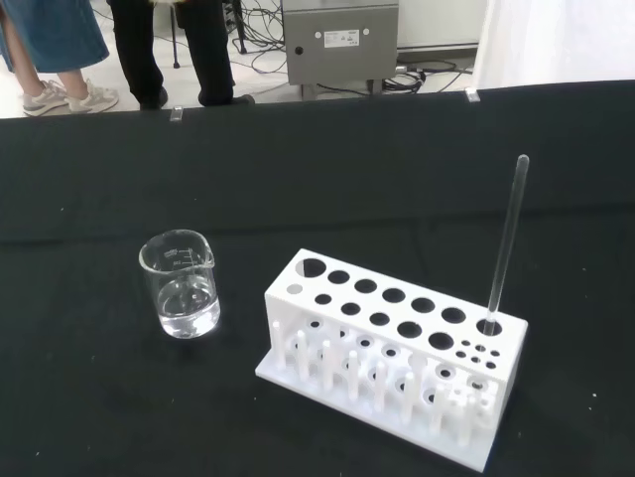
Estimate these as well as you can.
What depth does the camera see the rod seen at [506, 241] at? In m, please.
0.480
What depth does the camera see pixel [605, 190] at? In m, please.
0.822
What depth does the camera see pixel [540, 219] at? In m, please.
0.779
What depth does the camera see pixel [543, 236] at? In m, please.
0.755
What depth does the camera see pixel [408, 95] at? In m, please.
1.053
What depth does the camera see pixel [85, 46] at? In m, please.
2.434
